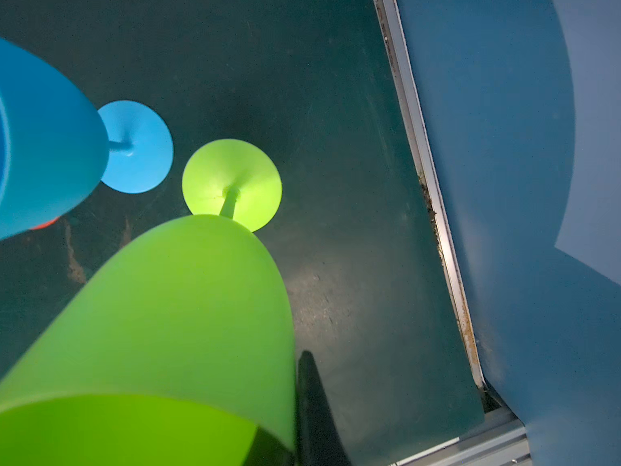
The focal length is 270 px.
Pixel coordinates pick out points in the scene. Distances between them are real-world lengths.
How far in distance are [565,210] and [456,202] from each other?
10.0 centimetres

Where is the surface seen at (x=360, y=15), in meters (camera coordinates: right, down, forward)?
(0.044, -0.179, 0.231)

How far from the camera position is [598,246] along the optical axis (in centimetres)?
20.4

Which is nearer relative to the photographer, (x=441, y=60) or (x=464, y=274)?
(x=441, y=60)

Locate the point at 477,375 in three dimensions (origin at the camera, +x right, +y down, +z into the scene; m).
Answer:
(0.218, 0.173, 0.394)

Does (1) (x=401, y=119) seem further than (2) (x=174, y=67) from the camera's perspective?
Yes

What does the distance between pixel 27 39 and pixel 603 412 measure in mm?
561

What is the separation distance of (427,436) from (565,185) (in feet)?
0.946

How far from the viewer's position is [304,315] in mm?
288

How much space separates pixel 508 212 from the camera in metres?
0.259

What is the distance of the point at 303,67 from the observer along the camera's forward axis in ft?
0.765

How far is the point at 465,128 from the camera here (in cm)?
26.1

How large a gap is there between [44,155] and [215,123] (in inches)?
6.17

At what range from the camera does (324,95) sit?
0.792 feet

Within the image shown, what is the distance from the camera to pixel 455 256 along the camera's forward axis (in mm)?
346

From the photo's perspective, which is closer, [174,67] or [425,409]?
[174,67]

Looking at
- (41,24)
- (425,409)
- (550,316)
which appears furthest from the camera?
(425,409)

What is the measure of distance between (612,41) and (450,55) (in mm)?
111

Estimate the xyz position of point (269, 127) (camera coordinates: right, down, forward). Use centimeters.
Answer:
(-3.8, -9.1, 24.0)

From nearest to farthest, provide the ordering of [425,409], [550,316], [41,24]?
[41,24], [550,316], [425,409]

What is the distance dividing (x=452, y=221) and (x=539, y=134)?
0.131 m

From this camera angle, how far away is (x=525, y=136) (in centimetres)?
21.6

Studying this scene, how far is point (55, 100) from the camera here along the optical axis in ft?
0.314
